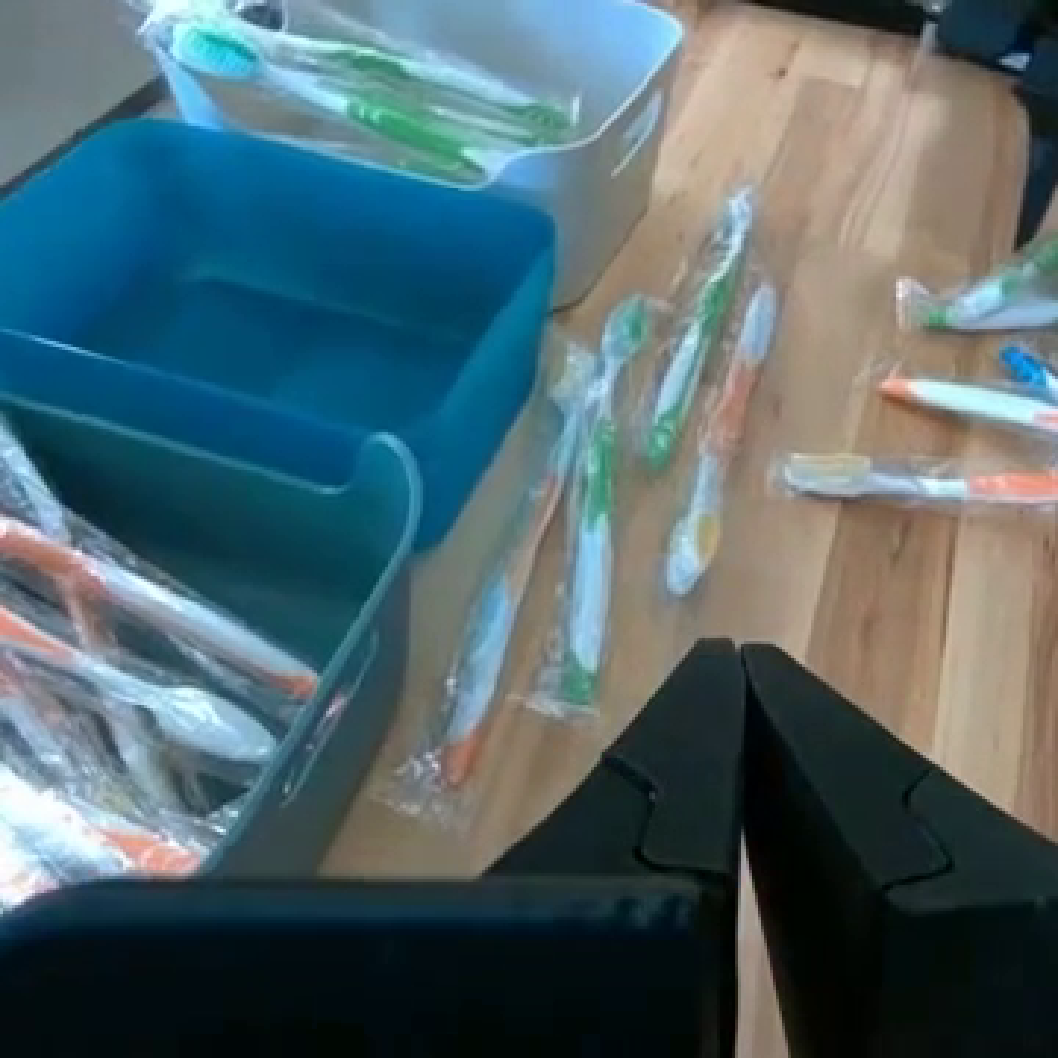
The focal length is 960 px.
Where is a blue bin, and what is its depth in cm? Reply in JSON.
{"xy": [257, 298], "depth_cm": 40.3}
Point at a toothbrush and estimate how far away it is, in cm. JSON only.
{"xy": [700, 524], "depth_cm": 34.1}
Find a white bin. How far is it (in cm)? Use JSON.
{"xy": [592, 48], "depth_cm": 44.5}
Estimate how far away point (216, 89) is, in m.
0.378
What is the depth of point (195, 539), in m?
0.307
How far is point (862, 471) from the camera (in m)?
0.353
